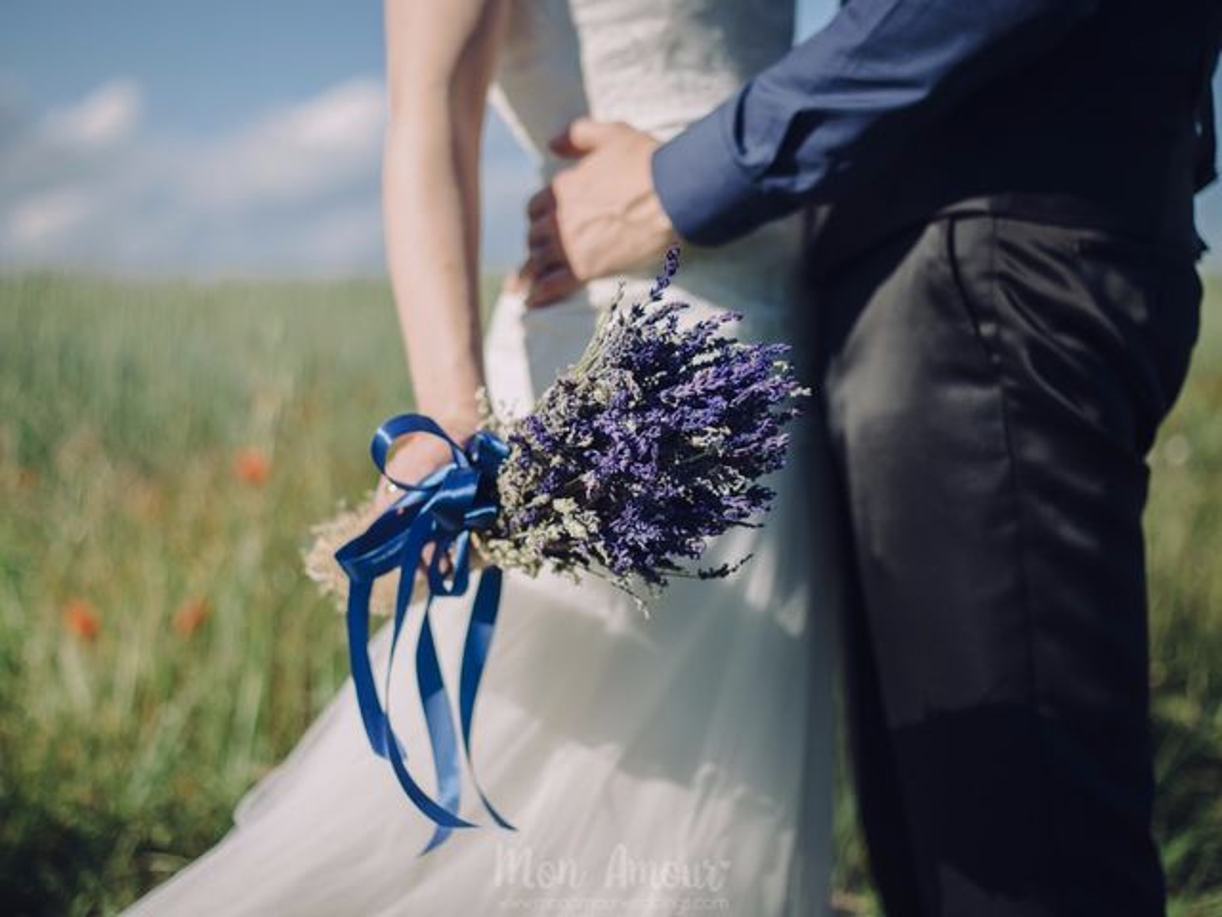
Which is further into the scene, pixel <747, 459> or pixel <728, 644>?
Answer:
pixel <728, 644>
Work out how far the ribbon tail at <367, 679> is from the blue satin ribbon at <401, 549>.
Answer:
11 cm
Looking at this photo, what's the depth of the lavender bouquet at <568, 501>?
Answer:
119 cm
